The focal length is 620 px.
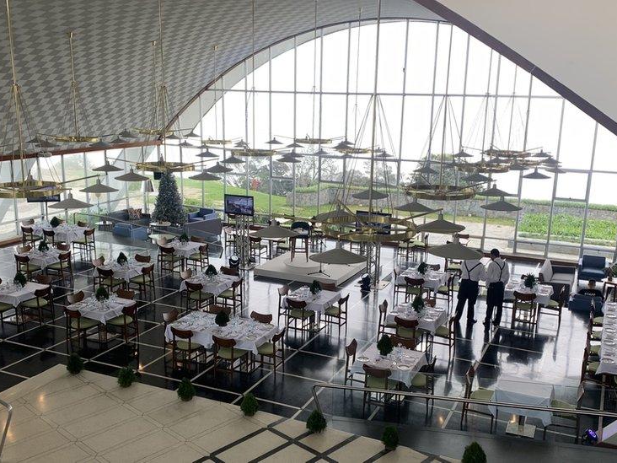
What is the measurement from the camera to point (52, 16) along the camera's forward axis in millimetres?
13894

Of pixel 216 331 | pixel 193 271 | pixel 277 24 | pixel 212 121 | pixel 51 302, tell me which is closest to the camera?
pixel 216 331

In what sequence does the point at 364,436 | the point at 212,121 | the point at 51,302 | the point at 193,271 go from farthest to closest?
1. the point at 212,121
2. the point at 193,271
3. the point at 51,302
4. the point at 364,436

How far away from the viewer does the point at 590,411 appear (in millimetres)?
8346

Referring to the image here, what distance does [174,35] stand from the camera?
1840 centimetres

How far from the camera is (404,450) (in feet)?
28.0

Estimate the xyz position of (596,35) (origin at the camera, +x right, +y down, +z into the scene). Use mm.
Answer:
(4408, -2994, 9360)

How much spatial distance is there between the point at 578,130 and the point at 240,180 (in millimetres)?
12690

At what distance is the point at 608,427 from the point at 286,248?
12.3 meters

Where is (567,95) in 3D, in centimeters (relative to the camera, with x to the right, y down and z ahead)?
(421, -221, 994)

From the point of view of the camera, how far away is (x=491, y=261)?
1328 cm

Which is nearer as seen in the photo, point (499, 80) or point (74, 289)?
point (74, 289)

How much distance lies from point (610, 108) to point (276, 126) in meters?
15.9

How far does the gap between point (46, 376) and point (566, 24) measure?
1034 centimetres

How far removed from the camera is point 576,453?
26.8 ft

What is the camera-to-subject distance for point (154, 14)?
1617cm

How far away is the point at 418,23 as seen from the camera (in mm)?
20858

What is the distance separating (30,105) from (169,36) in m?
4.44

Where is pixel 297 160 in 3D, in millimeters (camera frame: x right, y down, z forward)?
(-326, -2210, 19243)

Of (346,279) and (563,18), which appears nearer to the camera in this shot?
(563,18)

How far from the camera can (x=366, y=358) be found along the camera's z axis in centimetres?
1023

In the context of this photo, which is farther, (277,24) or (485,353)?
(277,24)

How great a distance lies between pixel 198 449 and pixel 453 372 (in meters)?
5.05
